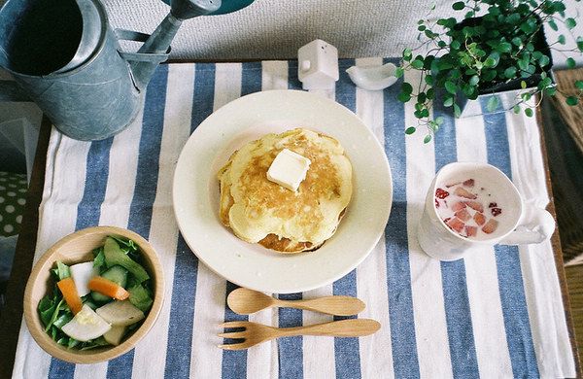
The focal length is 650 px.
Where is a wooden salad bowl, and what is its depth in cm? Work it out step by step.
Position in the image: (77, 255)
Opposite edges: (34, 338), (146, 240)
Size in the image = √((146 - 34)² + (338 - 240)²) = 149 px
Physical size ≈ 14.5 cm
Depth = focal length × physical size / size in the image = 650 × 14.5 / 149 = 63.3 cm
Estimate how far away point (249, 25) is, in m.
0.806
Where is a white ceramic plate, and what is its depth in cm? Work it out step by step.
Position in the image: (257, 256)
Opposite edges: (173, 186), (391, 197)
Size in the image = √((391 - 173)² + (197 - 186)²) = 218 px
Physical size ≈ 23.3 cm
Depth = focal length × physical size / size in the image = 650 × 23.3 / 218 = 69.5 cm
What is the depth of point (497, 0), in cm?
68.1
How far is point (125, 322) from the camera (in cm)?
64.4
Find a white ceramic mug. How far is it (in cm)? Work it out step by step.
Position in the image: (506, 230)
Opposite edges: (421, 218), (549, 213)
Size in the image = √((549 - 421)² + (218 - 213)²) = 128 px
Physical size ≈ 12.6 cm
Depth = focal length × physical size / size in the image = 650 × 12.6 / 128 = 64.0 cm
